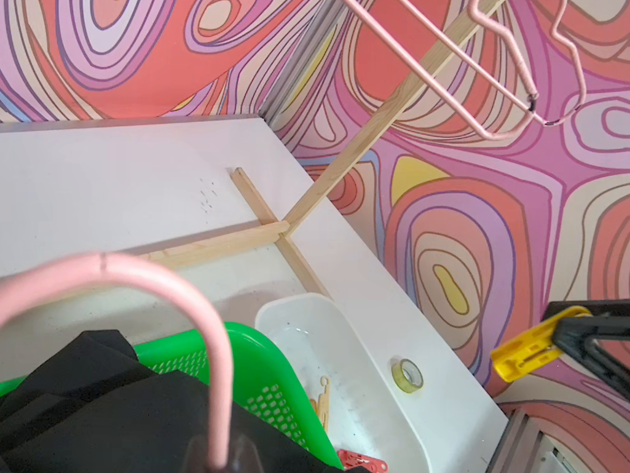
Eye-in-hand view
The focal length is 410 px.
> Let me know the depth of the spot at pixel (209, 98). Answer in meters.
0.806 meters
> Depth reading at the spot at pixel (617, 133), in meters?
0.685 meters
> Could you estimate how far the spot at pixel (375, 305) is from the camera, in meters?
0.757 meters
> How far is the spot at pixel (369, 279) away from the spot at pixel (617, 133), in meters?
0.388 meters
> How far is the spot at pixel (47, 205) from me, looking through this camera, in meters?
0.455 meters
